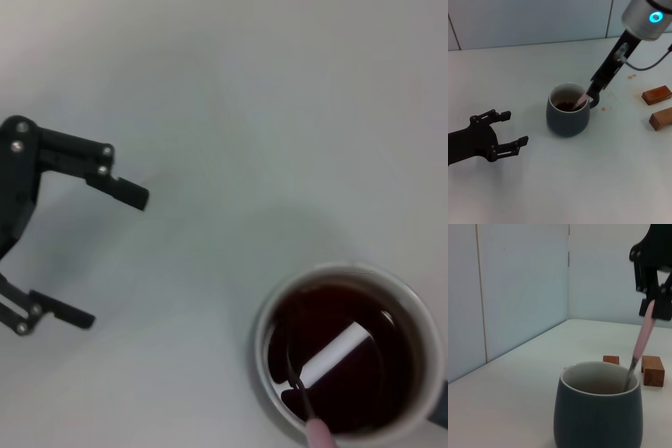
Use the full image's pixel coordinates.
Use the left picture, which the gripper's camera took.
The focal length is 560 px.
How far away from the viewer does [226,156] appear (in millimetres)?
382

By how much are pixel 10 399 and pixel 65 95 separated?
0.698 feet

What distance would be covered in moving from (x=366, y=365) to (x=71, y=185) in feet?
0.737

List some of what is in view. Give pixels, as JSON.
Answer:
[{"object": "cup", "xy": [267, 323]}]

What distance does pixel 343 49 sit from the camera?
0.398 metres

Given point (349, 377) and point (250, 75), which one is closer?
point (349, 377)

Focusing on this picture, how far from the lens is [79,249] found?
373 mm

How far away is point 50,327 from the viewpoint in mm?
357

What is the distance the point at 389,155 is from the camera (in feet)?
1.213

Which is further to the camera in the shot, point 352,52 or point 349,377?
point 352,52

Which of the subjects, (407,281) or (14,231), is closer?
(14,231)

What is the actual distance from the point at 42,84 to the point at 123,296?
17.4cm

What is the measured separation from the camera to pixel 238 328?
0.346 meters

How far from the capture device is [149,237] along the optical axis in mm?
371

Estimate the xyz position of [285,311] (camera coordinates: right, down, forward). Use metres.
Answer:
(0.033, 0.047, 0.303)

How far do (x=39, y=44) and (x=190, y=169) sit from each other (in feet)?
0.522

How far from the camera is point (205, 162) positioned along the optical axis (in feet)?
1.254

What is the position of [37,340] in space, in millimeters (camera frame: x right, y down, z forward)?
(-118, 74, 355)
